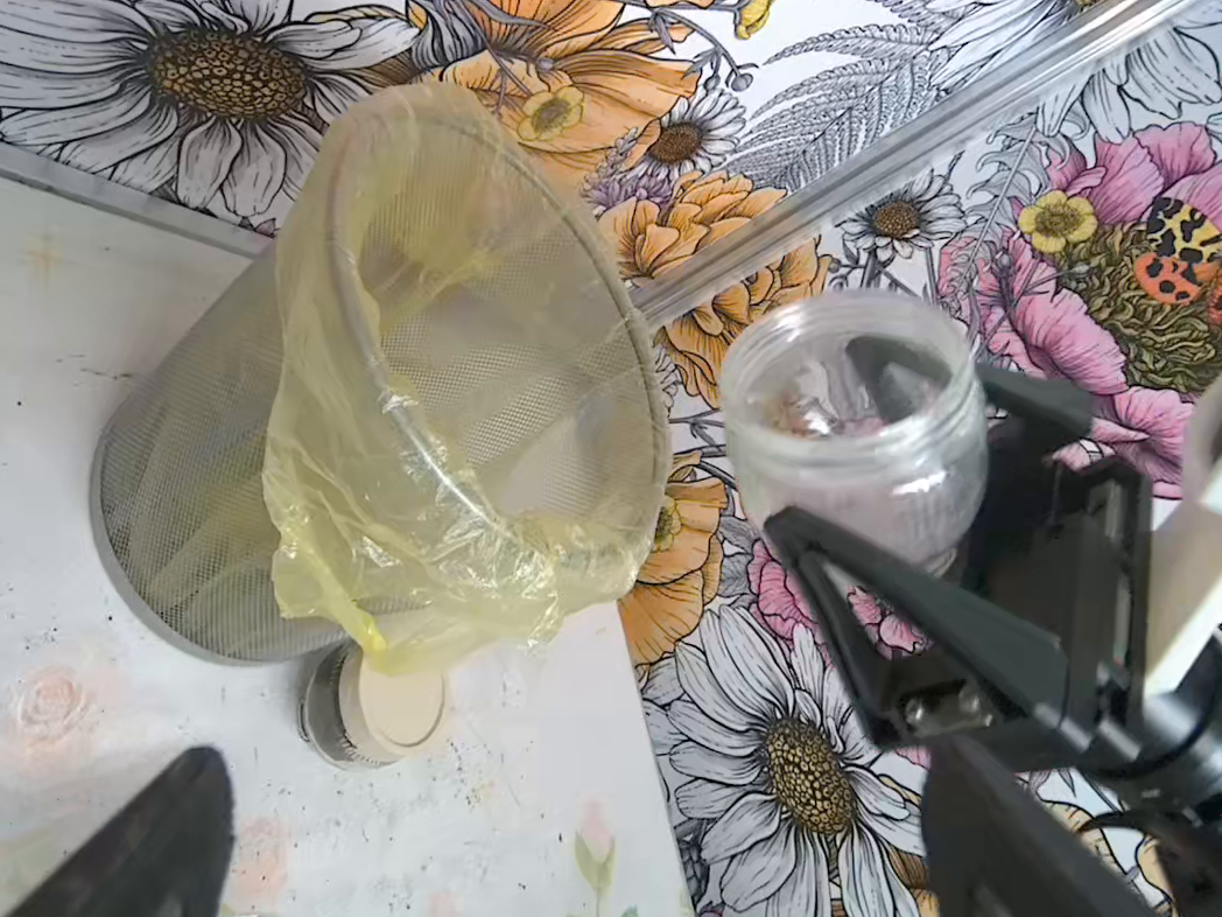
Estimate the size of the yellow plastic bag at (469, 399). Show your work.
Physical size: about 29.7 cm
Edges: (453, 659), (487, 115)
Size in the image = sqrt((487 - 453)^2 + (659 - 115)^2) = 545 px
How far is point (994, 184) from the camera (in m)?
0.806
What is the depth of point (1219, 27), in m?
0.718
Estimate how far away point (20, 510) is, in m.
0.447
